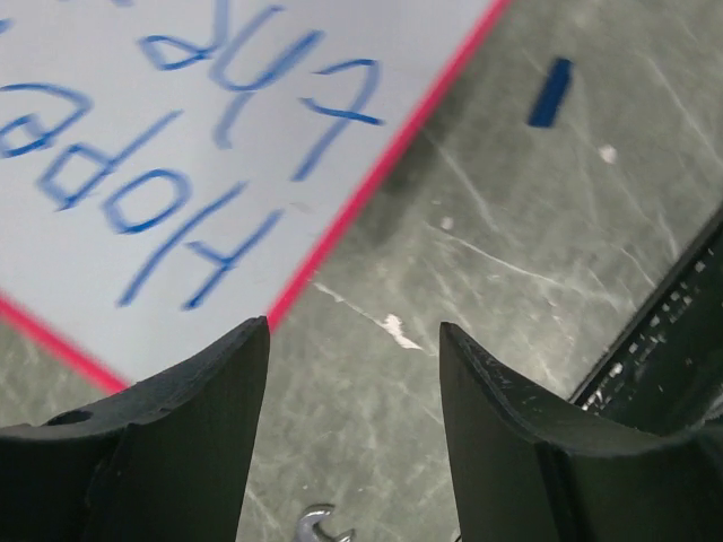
From where the picture was taken, the surface at <591, 474> is about 1.8 inches away.
The surface at <688, 131> lies at roughly 11.1 inches from the camera.
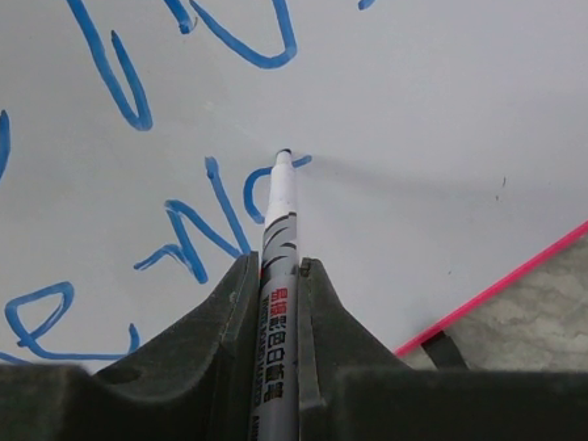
From where the picture was taken, the surface at <337, 274> is about 9.1 inches away.
The surface at <205, 76> lies at roughly 6.3 inches from the camera.
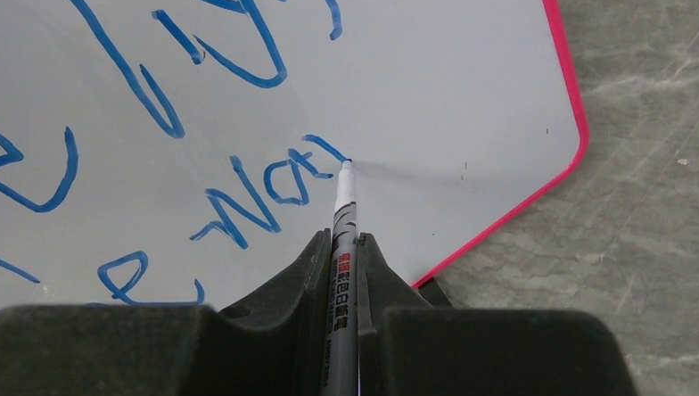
From where the picture was taken, the surface at <470, 147> is about 8.0 inches away.
The surface at <196, 298> lies at roughly 8.2 inches from the camera.
